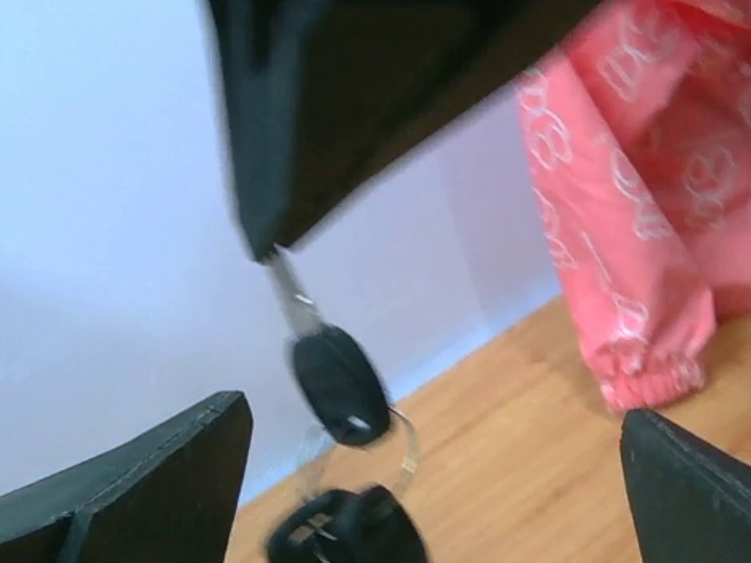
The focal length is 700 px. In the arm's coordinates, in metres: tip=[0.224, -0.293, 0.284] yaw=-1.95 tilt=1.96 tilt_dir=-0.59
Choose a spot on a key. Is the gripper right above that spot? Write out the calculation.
Key: at (379, 541)
Going straight down, the gripper lands at: (437, 414)
Error right in the image ≈ -0.019 m
Error up in the image ≈ -0.017 m
Image right, in the arm's axes = (cos(yaw), sin(yaw)) = (cos(-1.95), sin(-1.95)) = (-0.370, -0.929)
Image up, in the arm's axes = (-sin(yaw), cos(yaw)) = (0.929, -0.370)
Move = error right * image right + error up * image up = -0.019 * (-0.370, -0.929) + (-0.017) * (0.929, -0.370) = (-0.009, 0.024) m
Target = tip + move = (0.224, -0.293) + (-0.009, 0.024) = (0.215, -0.269) m
Distance to move = sqrt((-0.009)^2 + 0.024^2) = 0.026 m
Lined up (within 0.02 m)? 0.026 >= 0.02, so no
